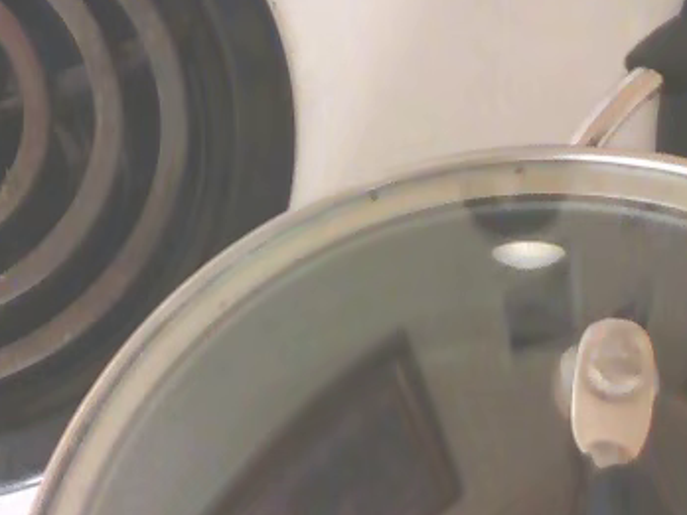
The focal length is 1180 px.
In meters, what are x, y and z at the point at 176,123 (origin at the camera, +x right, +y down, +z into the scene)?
(-0.045, -0.036, 0.317)

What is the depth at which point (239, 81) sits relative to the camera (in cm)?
32.3

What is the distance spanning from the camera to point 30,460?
12.04 inches

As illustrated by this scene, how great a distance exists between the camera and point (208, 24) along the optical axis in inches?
12.79

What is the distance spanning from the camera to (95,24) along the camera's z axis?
32.0 cm

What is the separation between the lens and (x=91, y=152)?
31.7 cm

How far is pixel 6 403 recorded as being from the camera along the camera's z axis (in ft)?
1.010

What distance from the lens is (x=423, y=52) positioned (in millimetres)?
329

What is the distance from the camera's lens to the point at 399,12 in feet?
1.084

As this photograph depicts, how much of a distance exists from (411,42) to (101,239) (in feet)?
0.330

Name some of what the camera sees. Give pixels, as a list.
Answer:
- glass lid (429, 486)

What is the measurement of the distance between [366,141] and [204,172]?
0.148 ft

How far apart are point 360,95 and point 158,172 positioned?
5.9 centimetres

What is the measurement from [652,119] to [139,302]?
5.71 inches

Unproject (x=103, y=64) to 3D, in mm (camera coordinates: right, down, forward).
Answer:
(-65, -52, 318)
